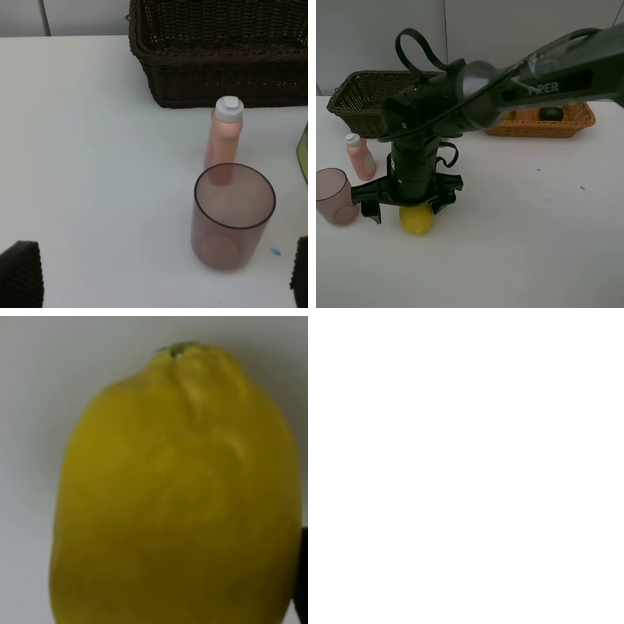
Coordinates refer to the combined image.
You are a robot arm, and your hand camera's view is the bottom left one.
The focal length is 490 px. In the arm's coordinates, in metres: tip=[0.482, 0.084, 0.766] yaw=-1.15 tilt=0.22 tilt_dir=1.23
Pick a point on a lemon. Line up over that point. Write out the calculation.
Lemon: at (178, 502)
Where the gripper would land: (113, 558)
Offset right in the picture ~ 0.015 m
Offset up in the picture ~ 0.019 m
Picture right, in the arm's axes = (cos(yaw), sin(yaw)) = (cos(-1.15), sin(-1.15)) = (0.408, -0.913)
Picture up, in the arm's axes = (-sin(yaw), cos(yaw)) = (0.913, 0.408)
Move = offset right * picture right + offset up * picture up = 0.015 * (0.408, -0.913) + 0.019 * (0.913, 0.408) = (0.023, -0.006) m
New position = tip + move = (0.482, 0.084) + (0.023, -0.006) = (0.505, 0.078) m
Distance to move = sqrt(0.023**2 + (-0.006)**2) = 0.024 m
Already lined up (within 0.02 m)? 0.024 >= 0.02, so no
